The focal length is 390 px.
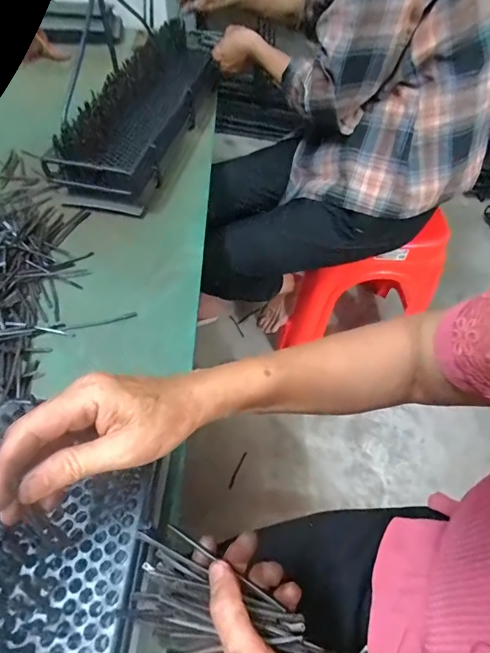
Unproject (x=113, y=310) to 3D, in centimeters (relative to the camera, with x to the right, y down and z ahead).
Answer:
(-17.4, -2.1, 51.6)

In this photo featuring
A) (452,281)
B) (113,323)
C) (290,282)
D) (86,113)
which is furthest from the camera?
(452,281)

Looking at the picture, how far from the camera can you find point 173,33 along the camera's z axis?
0.817 meters

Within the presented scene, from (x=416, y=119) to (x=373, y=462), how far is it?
79.8 cm

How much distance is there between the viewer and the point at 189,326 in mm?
510

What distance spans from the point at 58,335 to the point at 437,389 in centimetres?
42.7

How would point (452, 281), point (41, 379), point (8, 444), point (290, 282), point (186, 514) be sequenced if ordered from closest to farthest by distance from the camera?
point (8, 444), point (41, 379), point (186, 514), point (290, 282), point (452, 281)

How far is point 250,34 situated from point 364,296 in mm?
913

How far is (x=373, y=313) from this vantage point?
1378mm

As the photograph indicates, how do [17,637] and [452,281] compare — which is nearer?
[17,637]

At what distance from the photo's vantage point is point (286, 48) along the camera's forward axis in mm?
955

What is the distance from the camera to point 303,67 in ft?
2.152

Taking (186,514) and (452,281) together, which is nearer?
(186,514)

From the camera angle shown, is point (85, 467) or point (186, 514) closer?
point (85, 467)

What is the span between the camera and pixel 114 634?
0.817 feet

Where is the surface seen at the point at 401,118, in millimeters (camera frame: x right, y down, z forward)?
(256, -341, 640)

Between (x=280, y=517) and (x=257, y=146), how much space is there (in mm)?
1746

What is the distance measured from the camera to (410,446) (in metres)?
1.055

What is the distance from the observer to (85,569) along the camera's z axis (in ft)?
0.884

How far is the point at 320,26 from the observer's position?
1.923ft

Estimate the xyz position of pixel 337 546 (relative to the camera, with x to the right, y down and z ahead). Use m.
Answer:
(0.100, 0.238, 0.423)

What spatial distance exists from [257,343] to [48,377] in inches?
32.39

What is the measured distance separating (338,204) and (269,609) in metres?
0.624
